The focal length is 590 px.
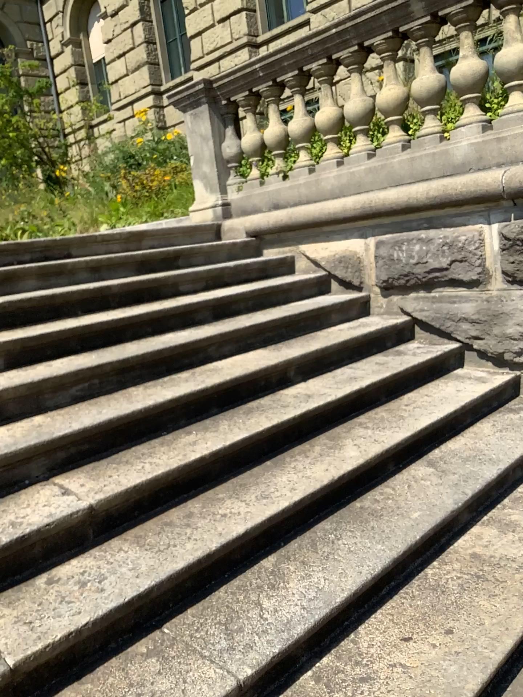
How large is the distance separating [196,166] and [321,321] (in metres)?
2.13

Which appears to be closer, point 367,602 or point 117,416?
point 367,602

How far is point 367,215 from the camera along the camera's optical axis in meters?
3.57

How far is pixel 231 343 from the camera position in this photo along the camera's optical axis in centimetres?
312

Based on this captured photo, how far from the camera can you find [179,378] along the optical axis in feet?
8.62

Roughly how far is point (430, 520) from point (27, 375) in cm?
167

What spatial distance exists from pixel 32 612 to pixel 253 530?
68cm

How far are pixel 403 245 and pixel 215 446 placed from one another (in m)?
1.85

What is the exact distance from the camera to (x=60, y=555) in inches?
69.3

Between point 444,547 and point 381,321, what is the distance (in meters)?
1.44

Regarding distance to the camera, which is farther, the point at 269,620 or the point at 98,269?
the point at 98,269

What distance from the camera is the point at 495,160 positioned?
3127 mm

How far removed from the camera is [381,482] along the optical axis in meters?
2.32

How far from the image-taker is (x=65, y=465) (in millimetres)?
2088

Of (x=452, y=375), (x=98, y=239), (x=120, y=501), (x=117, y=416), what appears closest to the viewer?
(x=120, y=501)

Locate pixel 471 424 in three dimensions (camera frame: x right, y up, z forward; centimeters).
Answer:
(103, -41, 286)

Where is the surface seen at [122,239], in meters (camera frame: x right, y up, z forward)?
(-0.91, 0.67, 3.89)

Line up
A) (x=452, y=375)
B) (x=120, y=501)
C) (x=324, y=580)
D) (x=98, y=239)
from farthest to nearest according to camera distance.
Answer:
(x=98, y=239) → (x=452, y=375) → (x=120, y=501) → (x=324, y=580)

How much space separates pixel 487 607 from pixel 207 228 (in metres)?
3.11

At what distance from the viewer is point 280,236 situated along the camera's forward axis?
398 cm

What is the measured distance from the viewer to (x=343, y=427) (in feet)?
8.59

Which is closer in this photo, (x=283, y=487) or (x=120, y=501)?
(x=120, y=501)

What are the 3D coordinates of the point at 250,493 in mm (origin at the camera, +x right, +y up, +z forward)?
(-34, -533, 2053)
